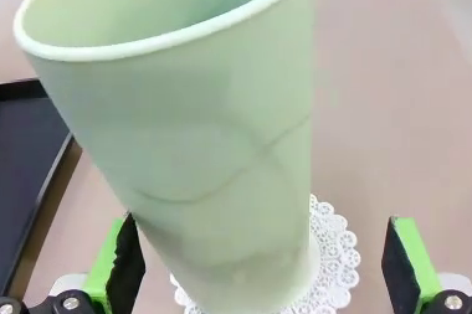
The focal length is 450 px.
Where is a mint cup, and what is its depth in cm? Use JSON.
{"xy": [167, 44], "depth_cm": 8.6}
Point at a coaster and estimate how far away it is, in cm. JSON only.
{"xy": [313, 312], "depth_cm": 19.4}
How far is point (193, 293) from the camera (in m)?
0.181
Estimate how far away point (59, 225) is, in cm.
25.4
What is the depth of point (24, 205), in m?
0.270
